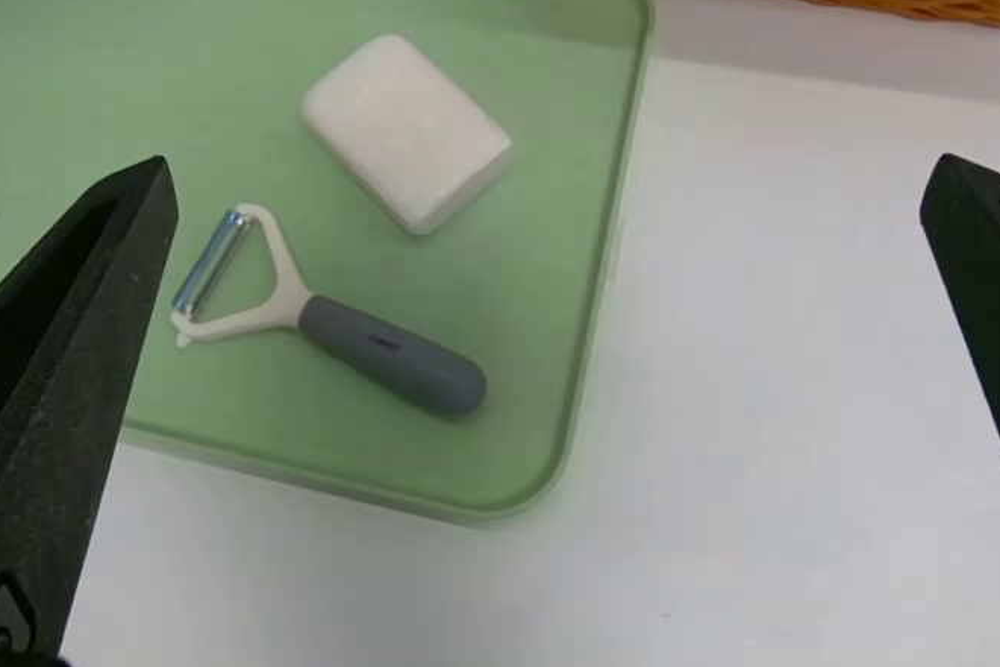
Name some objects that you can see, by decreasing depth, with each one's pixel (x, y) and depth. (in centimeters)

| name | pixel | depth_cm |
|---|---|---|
| white block | [412, 138] | 43.4 |
| gray handled peeler | [426, 373] | 39.8 |

